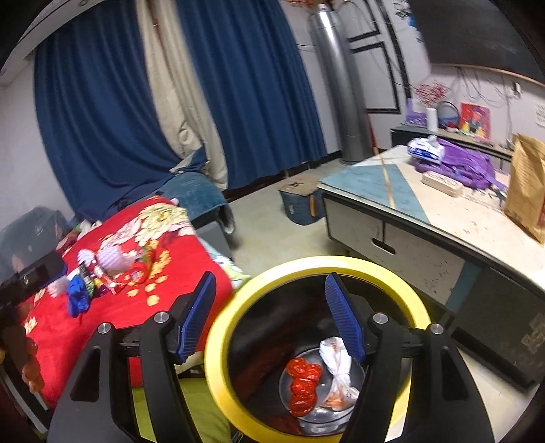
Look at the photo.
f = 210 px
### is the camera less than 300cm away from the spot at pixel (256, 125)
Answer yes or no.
Yes.

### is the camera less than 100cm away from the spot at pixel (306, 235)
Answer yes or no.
No.

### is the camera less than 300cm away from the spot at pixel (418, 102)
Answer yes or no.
Yes.

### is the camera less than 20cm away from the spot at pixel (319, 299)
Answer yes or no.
No.

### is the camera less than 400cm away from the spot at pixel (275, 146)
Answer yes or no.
Yes.

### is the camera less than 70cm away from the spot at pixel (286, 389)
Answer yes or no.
Yes.

